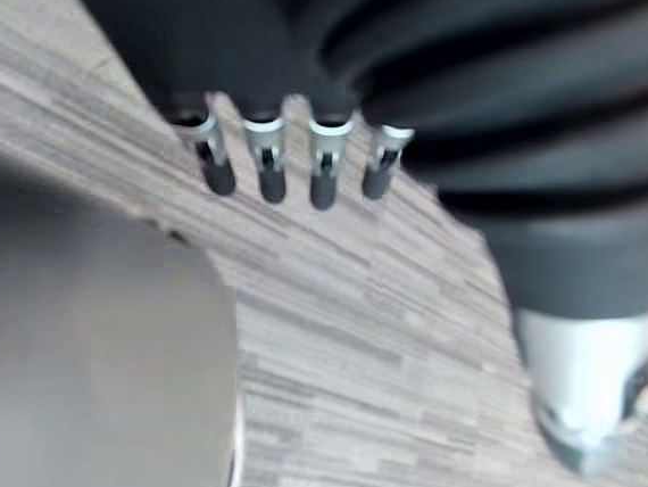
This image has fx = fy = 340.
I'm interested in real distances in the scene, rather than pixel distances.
Point column 630, row 219 and point column 290, row 265 sit about 60.5 cm from each other.
Of the two, point column 59, row 239 and point column 296, row 236, the farther is point column 296, row 236.
The picture puts point column 107, row 424 at a depth of 9.4 cm.
